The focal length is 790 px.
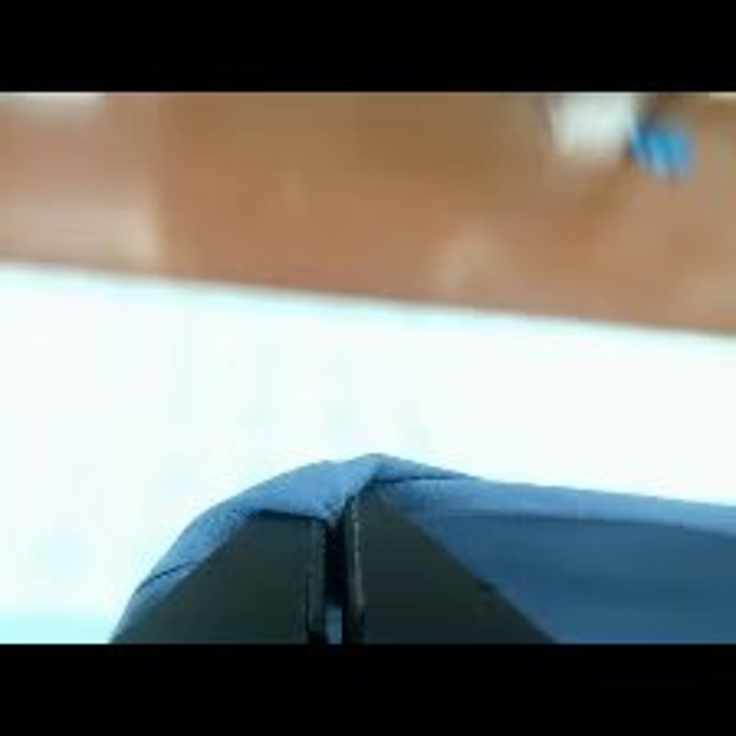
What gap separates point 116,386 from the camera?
0.693 meters

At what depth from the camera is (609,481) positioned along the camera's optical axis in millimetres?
742

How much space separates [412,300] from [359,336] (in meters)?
0.069

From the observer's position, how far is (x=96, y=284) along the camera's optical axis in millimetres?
745

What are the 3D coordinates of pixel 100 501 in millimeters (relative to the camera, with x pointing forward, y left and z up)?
(636, 196, -97)

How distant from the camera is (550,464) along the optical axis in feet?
2.441

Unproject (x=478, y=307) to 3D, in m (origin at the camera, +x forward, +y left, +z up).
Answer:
(0.812, -0.139, 0.076)

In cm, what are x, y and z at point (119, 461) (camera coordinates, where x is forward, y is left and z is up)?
(65.7, 18.6, -6.7)

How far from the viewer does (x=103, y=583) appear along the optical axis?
0.602 meters

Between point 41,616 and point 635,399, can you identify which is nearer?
point 41,616

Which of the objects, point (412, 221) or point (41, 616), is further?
point (412, 221)

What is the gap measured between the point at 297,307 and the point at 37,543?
322 millimetres

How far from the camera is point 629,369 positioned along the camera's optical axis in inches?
32.24

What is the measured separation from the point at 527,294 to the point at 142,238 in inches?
15.74

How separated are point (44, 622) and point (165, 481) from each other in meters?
0.141

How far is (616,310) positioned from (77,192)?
0.572 meters

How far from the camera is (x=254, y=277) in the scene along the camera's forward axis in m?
0.786

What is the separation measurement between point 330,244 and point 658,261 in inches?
14.89

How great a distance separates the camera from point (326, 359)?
2.482ft

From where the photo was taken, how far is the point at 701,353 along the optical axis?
849 millimetres
